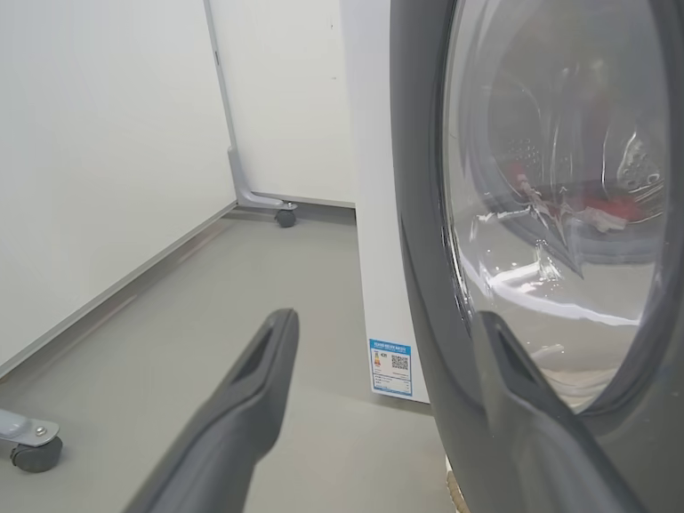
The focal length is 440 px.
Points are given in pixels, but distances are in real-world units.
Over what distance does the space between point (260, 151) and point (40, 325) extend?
711 millimetres

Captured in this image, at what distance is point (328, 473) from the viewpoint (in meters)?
0.591

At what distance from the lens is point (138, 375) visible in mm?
832

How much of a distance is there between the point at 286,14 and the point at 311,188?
448 millimetres

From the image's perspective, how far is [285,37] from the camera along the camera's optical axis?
1.125 m

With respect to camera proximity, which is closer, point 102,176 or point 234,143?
point 102,176

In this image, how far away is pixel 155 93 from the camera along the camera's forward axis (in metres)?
1.058

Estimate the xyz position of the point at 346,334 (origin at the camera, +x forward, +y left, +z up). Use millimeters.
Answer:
(873, -10, -162)

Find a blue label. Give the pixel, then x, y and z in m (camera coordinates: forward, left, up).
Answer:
[392, 369], at (0.637, -0.076, -0.172)

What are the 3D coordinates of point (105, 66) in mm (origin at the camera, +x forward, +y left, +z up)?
(936, 473, 381)

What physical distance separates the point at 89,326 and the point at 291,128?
70.1 centimetres

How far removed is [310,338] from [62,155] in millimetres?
582

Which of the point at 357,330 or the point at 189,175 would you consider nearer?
the point at 357,330

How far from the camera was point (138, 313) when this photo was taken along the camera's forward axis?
1.032 metres

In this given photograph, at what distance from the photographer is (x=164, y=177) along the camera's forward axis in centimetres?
111.0

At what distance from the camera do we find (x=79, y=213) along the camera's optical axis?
36.00 inches

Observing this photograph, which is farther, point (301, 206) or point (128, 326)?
point (301, 206)

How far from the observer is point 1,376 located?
0.788 m
